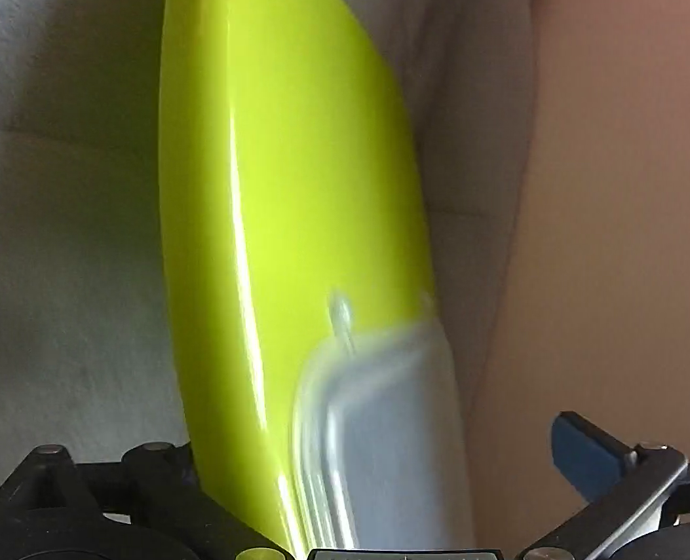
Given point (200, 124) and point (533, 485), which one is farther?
point (533, 485)

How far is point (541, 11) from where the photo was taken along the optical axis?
0.321 meters

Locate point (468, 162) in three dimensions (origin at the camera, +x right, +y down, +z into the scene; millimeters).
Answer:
(90, -88, 345)

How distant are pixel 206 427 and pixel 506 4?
368 mm

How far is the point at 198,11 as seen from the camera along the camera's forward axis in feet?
0.333

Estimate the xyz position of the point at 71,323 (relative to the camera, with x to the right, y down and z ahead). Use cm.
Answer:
(-10.1, 1.4, 15.6)

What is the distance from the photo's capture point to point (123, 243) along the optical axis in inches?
6.81

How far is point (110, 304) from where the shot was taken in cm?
16.9

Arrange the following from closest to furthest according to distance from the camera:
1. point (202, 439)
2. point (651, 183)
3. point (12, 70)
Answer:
1. point (202, 439)
2. point (12, 70)
3. point (651, 183)

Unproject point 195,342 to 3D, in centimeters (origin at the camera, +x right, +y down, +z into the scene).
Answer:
(-3.2, 1.3, 9.9)

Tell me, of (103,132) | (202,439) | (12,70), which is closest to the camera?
(202,439)

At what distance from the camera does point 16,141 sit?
5.18 inches

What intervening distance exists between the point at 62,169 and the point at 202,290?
0.094 metres

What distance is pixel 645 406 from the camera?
1.029 ft

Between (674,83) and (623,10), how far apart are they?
0.075 metres

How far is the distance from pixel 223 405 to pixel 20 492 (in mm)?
49

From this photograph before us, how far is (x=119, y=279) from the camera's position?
0.172 meters

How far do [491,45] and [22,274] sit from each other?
340mm

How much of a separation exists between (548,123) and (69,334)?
0.343 meters

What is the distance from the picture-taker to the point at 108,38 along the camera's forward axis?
0.147m

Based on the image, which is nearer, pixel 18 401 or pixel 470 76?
pixel 18 401

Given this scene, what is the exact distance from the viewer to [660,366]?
30.7cm
